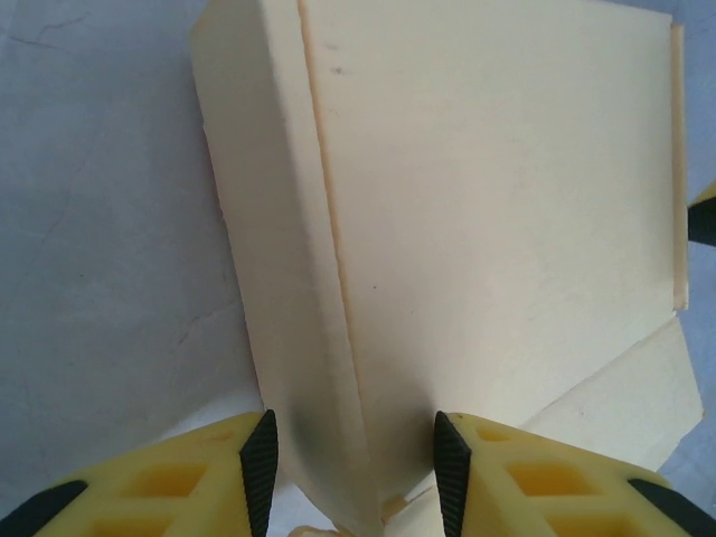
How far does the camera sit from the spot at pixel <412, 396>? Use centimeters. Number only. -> 8.6
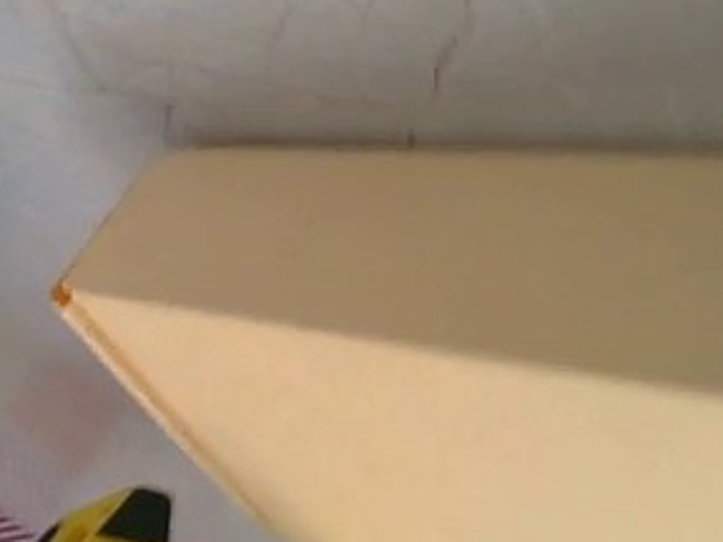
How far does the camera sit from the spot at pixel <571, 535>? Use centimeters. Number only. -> 16.1
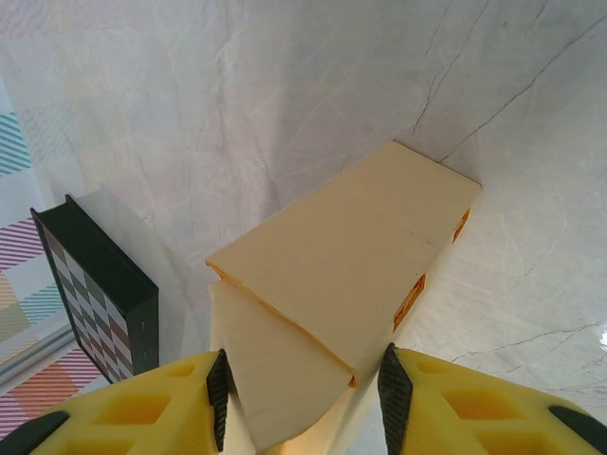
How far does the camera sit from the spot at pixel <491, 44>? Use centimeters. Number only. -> 11.7
